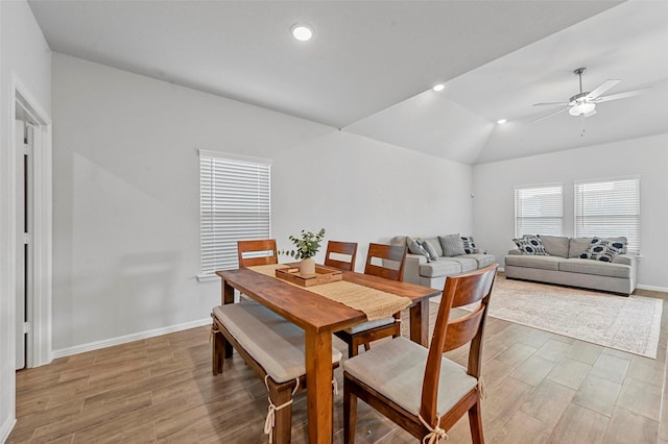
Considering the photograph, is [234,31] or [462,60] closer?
[234,31]

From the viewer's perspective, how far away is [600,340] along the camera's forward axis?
9.12 feet

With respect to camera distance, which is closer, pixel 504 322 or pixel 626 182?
pixel 504 322

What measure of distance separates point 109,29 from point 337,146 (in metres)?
2.91

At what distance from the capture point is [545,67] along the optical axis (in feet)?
11.6

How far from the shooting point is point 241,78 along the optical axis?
287 centimetres

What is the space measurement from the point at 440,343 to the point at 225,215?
2921 mm

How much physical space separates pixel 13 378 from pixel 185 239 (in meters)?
1.62

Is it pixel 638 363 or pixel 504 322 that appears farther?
pixel 504 322

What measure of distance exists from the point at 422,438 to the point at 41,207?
3.21 metres

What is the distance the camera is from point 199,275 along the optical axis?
3131 mm

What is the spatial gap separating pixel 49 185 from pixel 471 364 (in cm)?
343

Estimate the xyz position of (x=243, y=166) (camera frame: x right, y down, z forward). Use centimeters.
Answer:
(-114, -71, 345)

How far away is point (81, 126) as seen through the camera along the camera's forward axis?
8.36ft

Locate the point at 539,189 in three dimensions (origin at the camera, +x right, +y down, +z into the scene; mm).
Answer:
(4605, -738, 6125)

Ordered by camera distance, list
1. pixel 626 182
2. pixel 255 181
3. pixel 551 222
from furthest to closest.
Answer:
pixel 551 222 > pixel 626 182 > pixel 255 181

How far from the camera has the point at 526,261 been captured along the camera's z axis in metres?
5.27

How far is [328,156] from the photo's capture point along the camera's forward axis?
4.27 meters

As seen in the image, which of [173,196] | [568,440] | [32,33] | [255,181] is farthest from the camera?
[255,181]

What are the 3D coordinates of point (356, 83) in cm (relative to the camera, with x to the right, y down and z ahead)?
(25, -151, 298)

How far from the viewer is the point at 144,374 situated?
2182mm

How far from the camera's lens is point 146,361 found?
2389mm

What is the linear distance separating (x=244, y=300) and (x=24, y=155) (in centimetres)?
217
